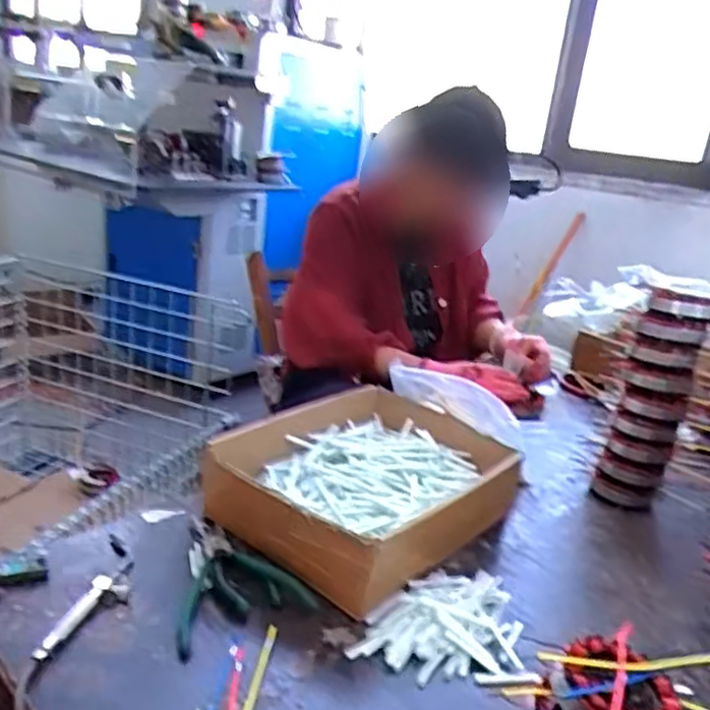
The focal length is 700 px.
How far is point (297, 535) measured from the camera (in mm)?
687

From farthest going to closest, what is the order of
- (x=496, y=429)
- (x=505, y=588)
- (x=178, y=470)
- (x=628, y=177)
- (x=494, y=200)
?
(x=628, y=177), (x=178, y=470), (x=494, y=200), (x=496, y=429), (x=505, y=588)

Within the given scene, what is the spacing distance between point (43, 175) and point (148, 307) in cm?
102.4

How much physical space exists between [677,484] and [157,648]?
2.430ft

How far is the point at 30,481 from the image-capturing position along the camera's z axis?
1658 mm

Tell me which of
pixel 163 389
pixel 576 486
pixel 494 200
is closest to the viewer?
pixel 576 486

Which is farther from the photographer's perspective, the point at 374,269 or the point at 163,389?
the point at 163,389

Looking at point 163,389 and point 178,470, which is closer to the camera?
point 178,470

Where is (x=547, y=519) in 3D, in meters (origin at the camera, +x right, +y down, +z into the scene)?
(0.249, 0.212, 0.900)

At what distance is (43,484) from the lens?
165.1cm

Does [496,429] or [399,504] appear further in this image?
[496,429]

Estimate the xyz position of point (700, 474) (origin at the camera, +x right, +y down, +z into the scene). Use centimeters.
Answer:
(48.6, 16.8, 98.0)

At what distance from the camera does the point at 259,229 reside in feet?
8.020

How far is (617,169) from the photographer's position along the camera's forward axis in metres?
2.004

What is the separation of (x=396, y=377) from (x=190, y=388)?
0.751 m

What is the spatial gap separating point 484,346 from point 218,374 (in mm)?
594

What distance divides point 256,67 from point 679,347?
190.6cm

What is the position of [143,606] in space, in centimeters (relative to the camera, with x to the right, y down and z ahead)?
(-19.6, 23.4, 64.8)

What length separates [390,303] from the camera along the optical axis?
138.7cm

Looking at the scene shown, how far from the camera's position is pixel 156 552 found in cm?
72.0

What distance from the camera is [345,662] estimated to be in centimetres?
61.2

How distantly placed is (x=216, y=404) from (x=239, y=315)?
22.9 cm

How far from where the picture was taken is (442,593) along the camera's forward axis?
0.683m
